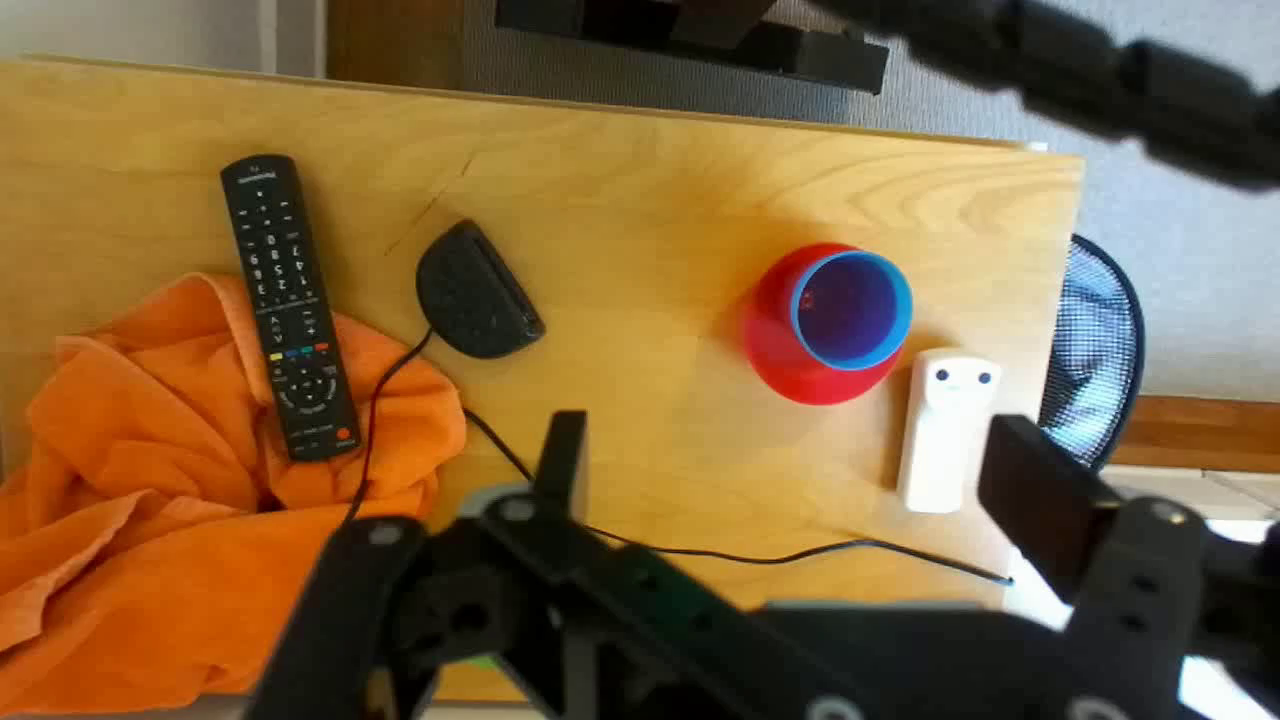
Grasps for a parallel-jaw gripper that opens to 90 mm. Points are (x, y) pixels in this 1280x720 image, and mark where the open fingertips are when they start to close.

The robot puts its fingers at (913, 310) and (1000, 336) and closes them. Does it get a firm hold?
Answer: No

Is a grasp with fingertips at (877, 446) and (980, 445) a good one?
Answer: Yes

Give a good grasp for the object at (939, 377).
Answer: [[881, 415], [981, 418]]

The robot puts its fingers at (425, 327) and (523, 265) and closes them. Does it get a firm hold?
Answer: Yes

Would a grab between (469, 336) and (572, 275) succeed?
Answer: No

